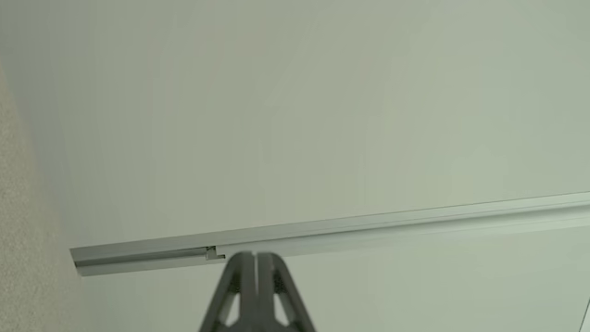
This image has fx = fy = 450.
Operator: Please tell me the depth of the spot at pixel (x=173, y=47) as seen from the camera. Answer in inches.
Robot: around 25.5 inches
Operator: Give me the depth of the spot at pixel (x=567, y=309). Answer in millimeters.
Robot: around 981 millimeters
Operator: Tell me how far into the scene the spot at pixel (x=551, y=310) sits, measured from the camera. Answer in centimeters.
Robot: around 97.5 centimeters
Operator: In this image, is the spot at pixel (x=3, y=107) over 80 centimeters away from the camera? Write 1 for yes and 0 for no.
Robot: 0
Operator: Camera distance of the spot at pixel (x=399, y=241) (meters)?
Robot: around 0.837 meters
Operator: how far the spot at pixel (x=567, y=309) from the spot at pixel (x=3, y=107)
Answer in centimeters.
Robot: around 109.7 centimeters
